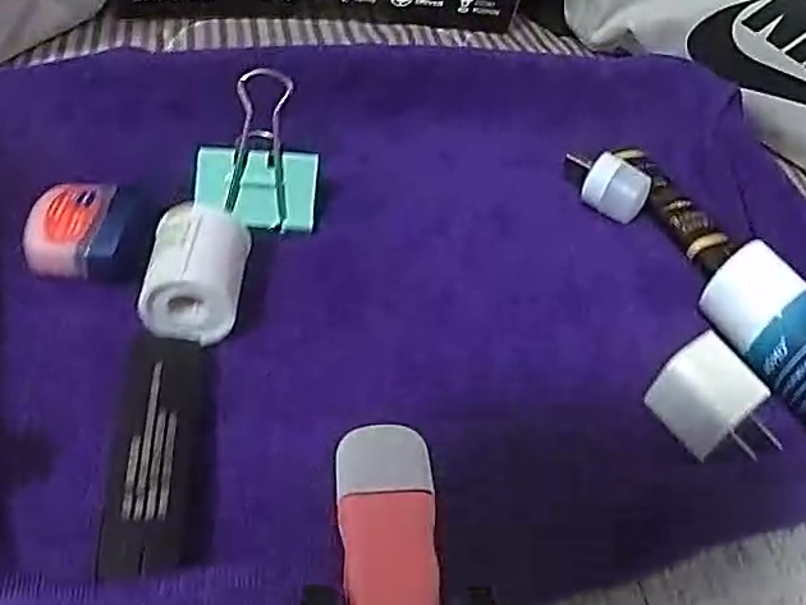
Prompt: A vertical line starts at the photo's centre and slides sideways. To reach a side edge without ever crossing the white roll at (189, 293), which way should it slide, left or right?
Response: Right

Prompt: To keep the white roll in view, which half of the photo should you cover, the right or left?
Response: Right

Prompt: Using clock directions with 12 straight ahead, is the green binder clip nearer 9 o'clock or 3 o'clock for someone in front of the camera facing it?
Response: 3 o'clock

